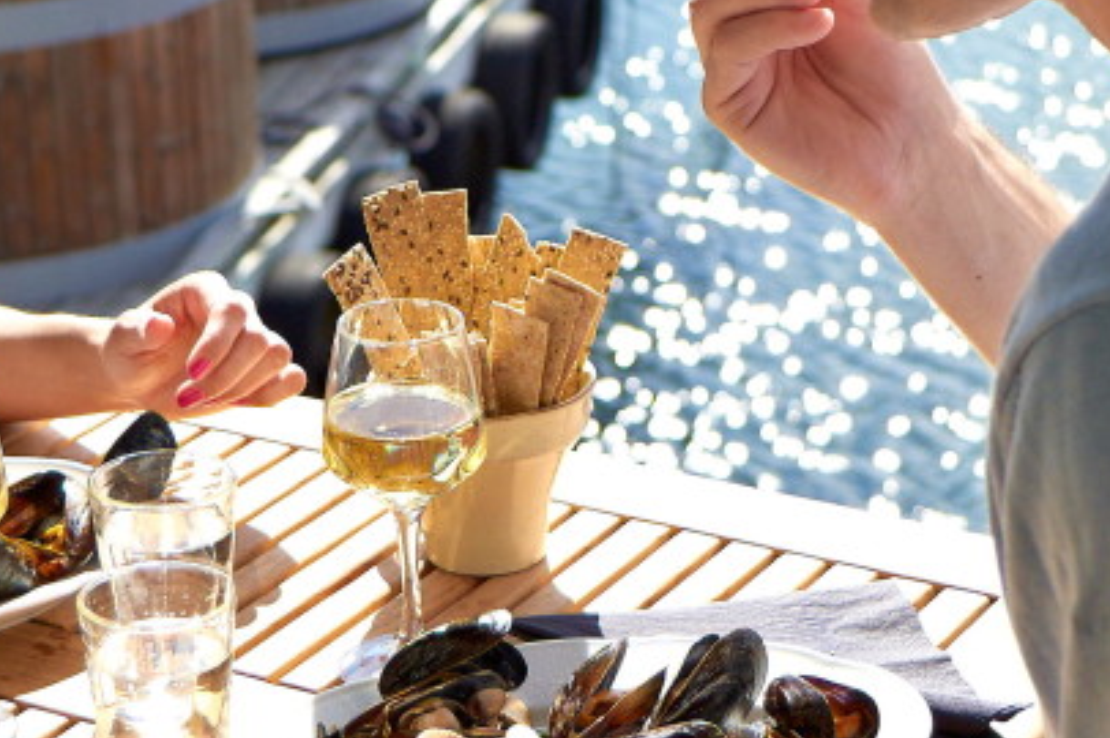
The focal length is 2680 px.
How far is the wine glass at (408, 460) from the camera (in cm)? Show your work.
Opposite edges: (382, 297), (382, 668)
Actual span ≈ 24.4 cm
Span in the image = 668 − 297 = 371 px
Depth = focal length × actual span ÷ span in the image = 2680 × 24.4 ÷ 371 = 176.3 cm
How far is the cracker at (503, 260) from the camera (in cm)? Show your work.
Opposite edges: (502, 214), (502, 303)
Actual span ≈ 6.5 cm
Span in the image = 303 − 214 = 89 px
Depth = focal length × actual span ÷ span in the image = 2680 × 6.5 ÷ 89 = 195.7 cm
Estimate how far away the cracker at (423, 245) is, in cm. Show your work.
Opposite edges: (416, 182), (416, 298)
Actual span ≈ 8.4 cm
Span in the image = 298 − 182 = 116 px
Depth = focal length × actual span ÷ span in the image = 2680 × 8.4 ÷ 116 = 194.1 cm
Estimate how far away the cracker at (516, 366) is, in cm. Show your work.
Opposite edges: (515, 305), (515, 414)
Actual span ≈ 7.7 cm
Span in the image = 414 − 305 = 109 px
Depth = focal length × actual span ÷ span in the image = 2680 × 7.7 ÷ 109 = 189.3 cm
